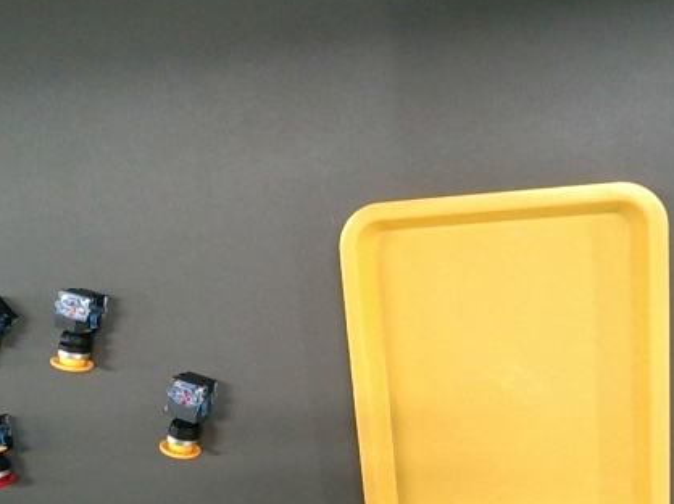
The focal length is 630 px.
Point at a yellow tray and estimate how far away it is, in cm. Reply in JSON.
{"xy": [508, 311], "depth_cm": 54.4}
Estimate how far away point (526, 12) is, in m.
0.501
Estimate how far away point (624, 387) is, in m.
0.537
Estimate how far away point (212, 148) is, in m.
0.574
